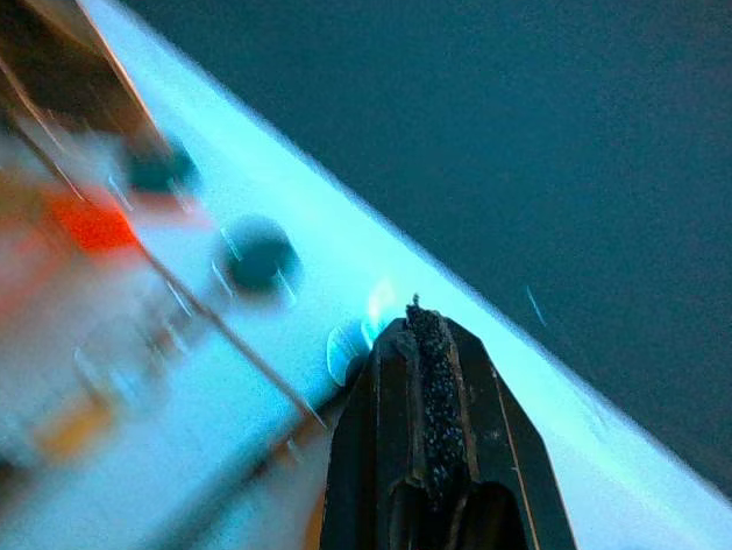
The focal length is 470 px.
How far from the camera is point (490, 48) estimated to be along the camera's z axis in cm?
18.9

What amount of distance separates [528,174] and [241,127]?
103 mm

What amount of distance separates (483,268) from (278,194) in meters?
0.070

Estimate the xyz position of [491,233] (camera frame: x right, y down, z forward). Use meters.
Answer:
(0.043, -0.014, 0.162)

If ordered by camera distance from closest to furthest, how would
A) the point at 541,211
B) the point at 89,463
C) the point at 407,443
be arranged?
the point at 407,443
the point at 89,463
the point at 541,211

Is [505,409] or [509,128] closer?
[505,409]

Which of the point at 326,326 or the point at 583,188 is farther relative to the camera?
the point at 583,188

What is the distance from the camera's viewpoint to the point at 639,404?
13.6cm

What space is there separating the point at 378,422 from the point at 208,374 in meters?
0.053

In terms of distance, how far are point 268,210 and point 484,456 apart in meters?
0.093

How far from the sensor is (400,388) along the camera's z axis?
76 mm

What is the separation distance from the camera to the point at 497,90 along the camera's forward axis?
18.6 centimetres

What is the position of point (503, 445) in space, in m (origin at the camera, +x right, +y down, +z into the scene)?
(0.020, 0.025, 0.069)

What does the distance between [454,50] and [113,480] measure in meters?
0.182

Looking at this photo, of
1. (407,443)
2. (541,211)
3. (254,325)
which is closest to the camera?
(407,443)

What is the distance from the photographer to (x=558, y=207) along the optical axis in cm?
16.9

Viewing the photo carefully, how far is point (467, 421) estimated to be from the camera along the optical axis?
0.237 ft

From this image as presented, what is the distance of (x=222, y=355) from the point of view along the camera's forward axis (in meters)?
0.111

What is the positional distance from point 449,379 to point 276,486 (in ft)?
0.148

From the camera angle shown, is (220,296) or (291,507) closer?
(291,507)

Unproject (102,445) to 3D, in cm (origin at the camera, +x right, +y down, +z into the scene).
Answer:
(-5.3, 3.4, 9.6)

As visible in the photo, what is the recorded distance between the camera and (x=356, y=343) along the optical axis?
118 mm

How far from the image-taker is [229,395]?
10.6 centimetres
